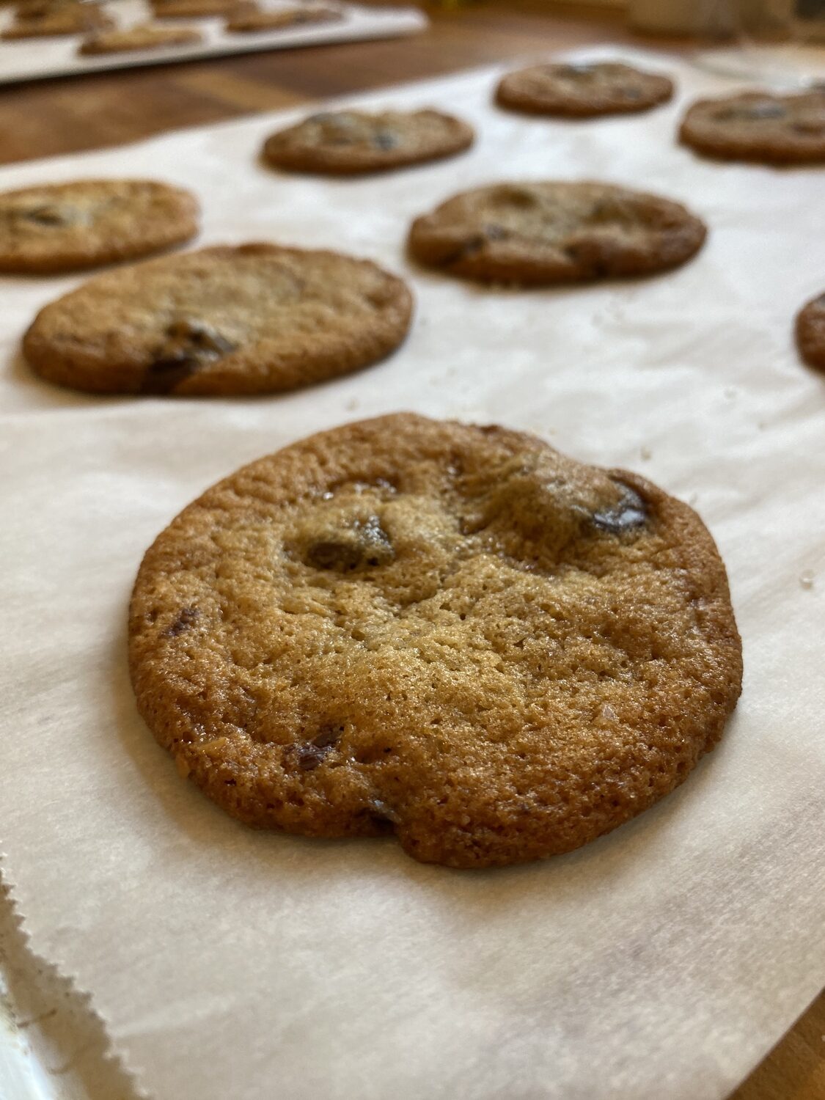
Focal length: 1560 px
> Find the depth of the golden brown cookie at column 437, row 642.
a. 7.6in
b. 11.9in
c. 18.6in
a. 7.6in
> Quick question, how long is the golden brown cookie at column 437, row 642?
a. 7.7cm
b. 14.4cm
a. 7.7cm
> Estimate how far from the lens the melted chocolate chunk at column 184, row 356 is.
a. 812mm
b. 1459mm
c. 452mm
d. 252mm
d. 252mm
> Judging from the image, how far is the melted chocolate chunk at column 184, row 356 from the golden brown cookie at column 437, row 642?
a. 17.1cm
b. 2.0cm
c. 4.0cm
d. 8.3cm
d. 8.3cm
